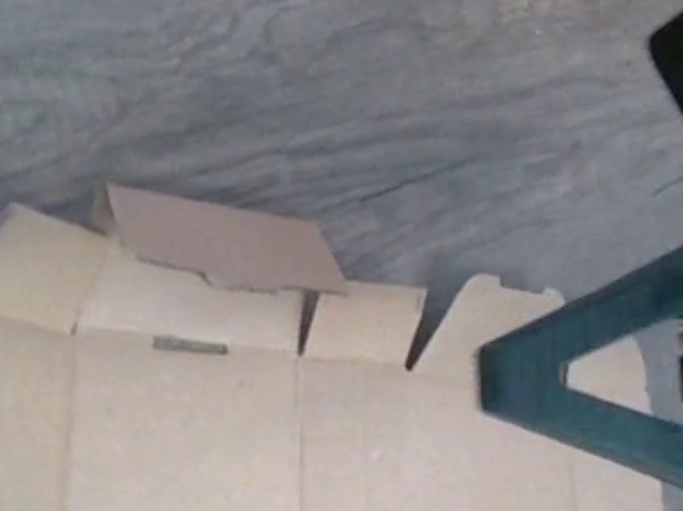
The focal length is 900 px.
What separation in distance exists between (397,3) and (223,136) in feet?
0.431

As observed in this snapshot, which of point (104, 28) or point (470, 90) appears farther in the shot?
point (470, 90)

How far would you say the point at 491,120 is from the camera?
0.461m

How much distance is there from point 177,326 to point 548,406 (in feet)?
0.625

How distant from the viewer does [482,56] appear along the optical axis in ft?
1.551

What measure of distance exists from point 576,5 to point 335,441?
30.4cm

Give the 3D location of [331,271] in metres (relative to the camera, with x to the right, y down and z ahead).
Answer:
(-0.004, 0.007, 0.370)

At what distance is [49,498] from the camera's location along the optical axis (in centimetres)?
30.4

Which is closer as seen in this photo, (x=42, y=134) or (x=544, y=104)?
(x=42, y=134)

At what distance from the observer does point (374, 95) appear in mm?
430

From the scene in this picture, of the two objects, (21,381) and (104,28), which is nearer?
(21,381)

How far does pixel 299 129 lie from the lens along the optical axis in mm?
403

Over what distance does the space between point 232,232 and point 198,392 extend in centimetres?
6.3

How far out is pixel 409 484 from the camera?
37.5cm

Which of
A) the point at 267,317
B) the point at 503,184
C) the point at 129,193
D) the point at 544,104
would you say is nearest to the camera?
the point at 129,193

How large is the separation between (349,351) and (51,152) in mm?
145

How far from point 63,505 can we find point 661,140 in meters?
0.385

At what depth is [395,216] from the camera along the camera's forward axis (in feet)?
1.357

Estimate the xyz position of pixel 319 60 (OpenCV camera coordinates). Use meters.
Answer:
(-0.010, -0.091, 0.420)

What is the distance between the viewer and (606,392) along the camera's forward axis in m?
0.442

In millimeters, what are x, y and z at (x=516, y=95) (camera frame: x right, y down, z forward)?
(92, -84, 477)

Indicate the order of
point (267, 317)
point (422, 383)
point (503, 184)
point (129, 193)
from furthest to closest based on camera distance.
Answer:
point (503, 184) → point (422, 383) → point (267, 317) → point (129, 193)

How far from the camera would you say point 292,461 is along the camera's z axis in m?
0.352
